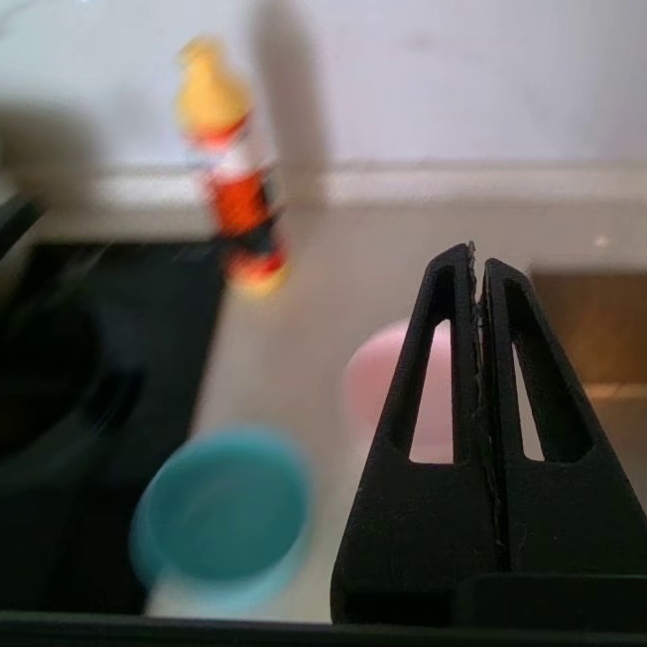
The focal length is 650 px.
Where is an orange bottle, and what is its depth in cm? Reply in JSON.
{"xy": [214, 99], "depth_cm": 44.0}
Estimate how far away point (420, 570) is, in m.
0.072
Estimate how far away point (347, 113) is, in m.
0.619
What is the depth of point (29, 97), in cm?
59.7
